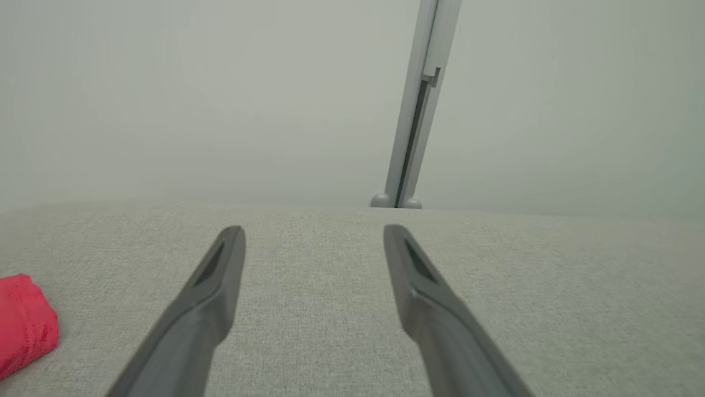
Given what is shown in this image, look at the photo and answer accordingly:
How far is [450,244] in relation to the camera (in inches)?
14.61

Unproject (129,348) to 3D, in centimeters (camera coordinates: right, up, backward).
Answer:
(-14.3, -9.6, -21.0)

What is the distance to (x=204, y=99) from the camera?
639 mm

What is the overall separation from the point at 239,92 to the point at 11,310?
1.705 feet

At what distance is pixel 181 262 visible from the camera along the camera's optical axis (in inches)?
11.53

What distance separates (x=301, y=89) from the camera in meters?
0.656

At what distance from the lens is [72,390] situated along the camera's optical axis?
0.180 metres

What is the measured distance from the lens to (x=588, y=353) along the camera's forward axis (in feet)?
0.833

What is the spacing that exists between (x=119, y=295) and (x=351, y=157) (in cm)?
53.8

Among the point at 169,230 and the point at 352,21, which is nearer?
the point at 169,230

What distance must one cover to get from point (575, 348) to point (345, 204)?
554mm

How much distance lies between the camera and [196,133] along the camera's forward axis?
0.668 m

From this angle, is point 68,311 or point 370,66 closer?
point 68,311

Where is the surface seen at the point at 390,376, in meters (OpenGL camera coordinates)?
(0.024, -0.110, -0.216)

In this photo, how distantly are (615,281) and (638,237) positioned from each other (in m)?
0.157

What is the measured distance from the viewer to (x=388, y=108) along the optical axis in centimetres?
69.5

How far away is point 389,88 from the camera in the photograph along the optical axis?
2.225 feet

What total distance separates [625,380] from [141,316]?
1.091 ft

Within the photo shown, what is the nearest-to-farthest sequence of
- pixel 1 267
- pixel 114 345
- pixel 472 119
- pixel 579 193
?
pixel 114 345 < pixel 1 267 < pixel 472 119 < pixel 579 193

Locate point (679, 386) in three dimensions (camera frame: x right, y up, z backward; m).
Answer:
(0.219, -0.126, -0.237)

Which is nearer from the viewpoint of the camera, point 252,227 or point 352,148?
point 252,227

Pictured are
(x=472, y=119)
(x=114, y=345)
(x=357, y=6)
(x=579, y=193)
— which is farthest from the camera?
(x=579, y=193)

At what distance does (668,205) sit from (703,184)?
85 millimetres
